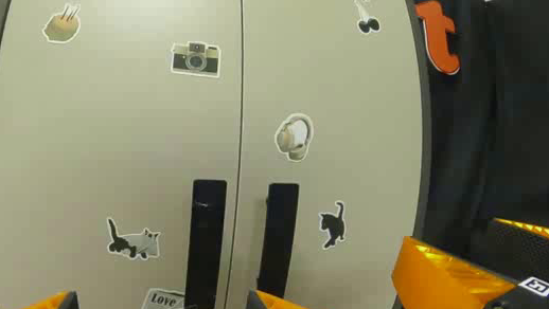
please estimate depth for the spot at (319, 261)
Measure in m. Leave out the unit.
0.356

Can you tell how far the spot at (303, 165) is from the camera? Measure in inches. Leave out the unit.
13.6

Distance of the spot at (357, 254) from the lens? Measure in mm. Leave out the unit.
373

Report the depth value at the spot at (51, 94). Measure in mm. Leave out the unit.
259

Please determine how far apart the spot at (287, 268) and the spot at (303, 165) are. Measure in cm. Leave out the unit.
11.6

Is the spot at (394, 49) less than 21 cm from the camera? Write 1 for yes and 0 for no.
0

